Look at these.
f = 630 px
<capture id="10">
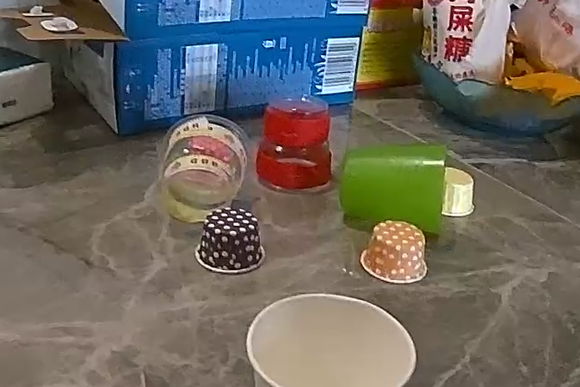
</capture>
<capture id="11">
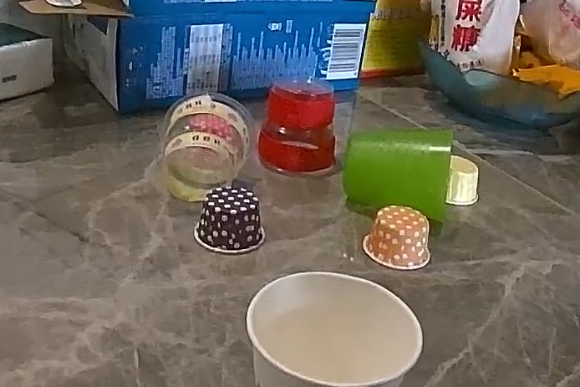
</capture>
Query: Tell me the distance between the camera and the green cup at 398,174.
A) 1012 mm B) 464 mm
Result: B
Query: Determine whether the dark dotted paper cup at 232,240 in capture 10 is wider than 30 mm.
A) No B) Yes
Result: B
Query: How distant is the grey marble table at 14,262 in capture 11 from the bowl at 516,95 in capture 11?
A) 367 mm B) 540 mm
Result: B
